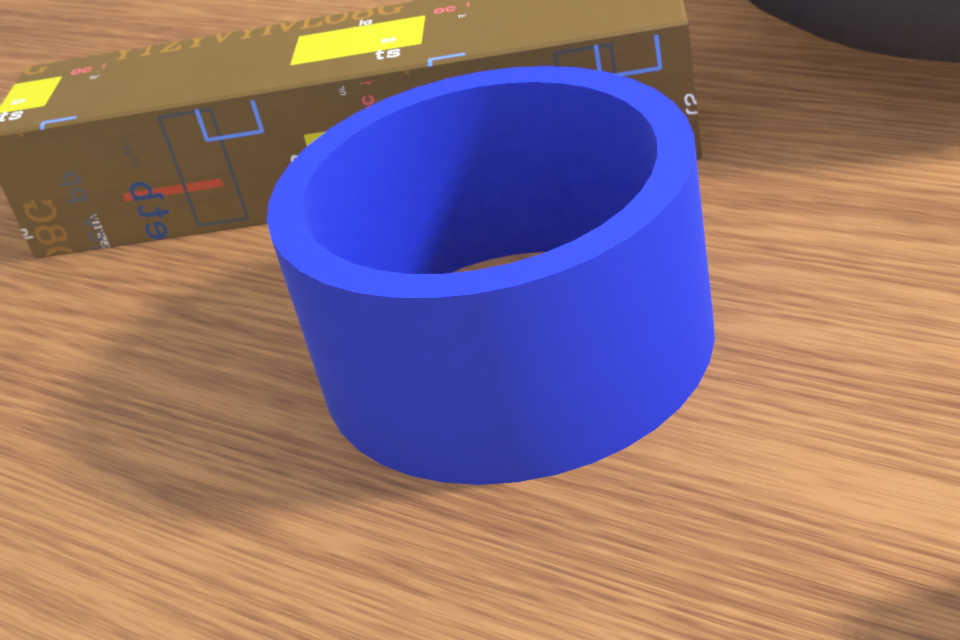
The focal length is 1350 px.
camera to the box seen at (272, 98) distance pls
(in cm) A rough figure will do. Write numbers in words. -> Thirty-six centimetres
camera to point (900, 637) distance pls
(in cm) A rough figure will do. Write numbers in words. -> Twenty-three centimetres
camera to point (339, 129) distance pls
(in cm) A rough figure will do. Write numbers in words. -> Thirty-one centimetres
